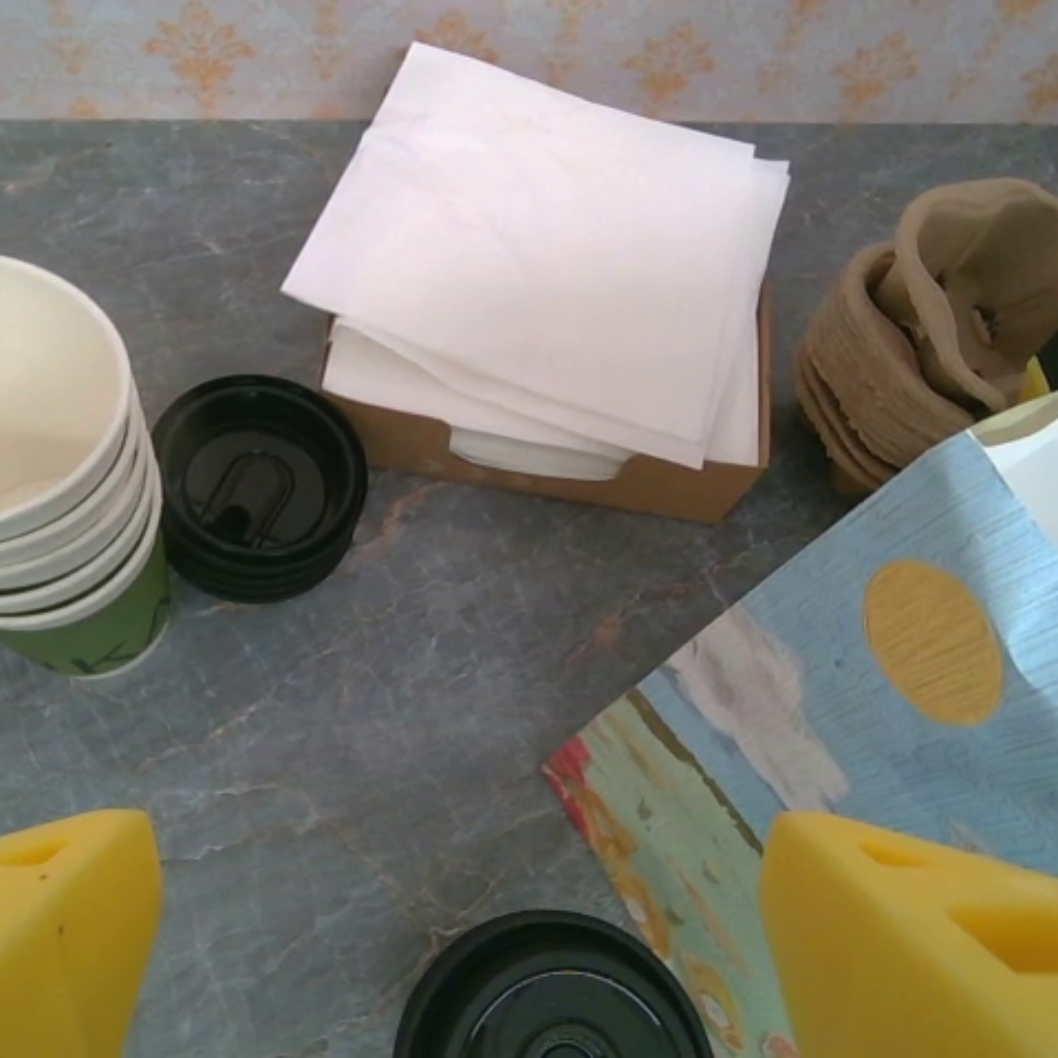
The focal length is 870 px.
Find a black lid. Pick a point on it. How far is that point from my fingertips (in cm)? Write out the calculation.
Where the fingertips would meet: at (458, 851), depth ≈ 9.4 cm
Black lid: at (538, 981), depth ≈ 22.7 cm
Ahead = object depth - fingertip depth = 22.7 - 9.4 = 13.3 cm
Right of the fingertips ≈ 2.3 cm
Down from the fingertips ≈ 8.4 cm
Total distance = √(ahead² + right² + down²) = √(13.3² + 2.3² + 8.4²) = 15.9 cm
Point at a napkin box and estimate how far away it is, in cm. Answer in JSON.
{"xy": [406, 441], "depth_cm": 40.0}
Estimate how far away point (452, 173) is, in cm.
43.4
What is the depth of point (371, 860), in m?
0.348
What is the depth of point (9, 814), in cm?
33.9
